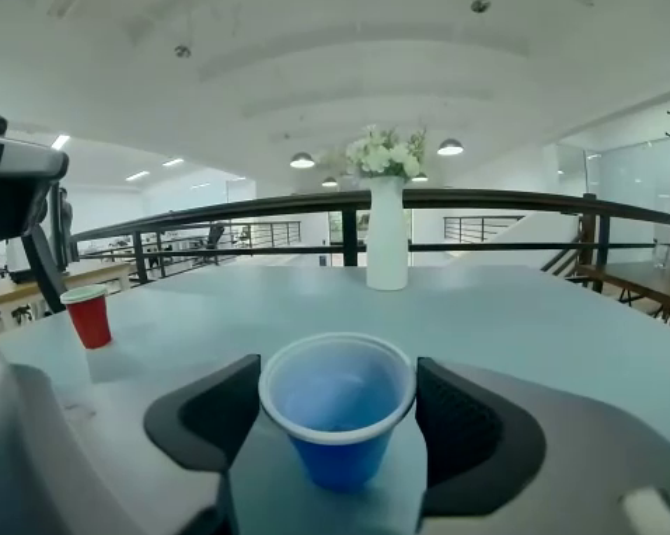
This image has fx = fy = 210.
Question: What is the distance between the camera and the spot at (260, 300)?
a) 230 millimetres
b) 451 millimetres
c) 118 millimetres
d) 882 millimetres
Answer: b) 451 millimetres

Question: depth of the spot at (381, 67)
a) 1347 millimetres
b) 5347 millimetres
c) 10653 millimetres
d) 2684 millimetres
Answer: d) 2684 millimetres

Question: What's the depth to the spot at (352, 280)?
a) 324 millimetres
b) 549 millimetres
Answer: b) 549 millimetres

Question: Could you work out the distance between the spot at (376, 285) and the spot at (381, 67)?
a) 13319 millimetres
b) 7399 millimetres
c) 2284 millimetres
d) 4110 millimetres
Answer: d) 4110 millimetres

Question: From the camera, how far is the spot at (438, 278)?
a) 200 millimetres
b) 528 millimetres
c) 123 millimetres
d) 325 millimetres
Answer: b) 528 millimetres

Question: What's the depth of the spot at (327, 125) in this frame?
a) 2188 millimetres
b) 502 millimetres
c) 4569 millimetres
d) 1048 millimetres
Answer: c) 4569 millimetres

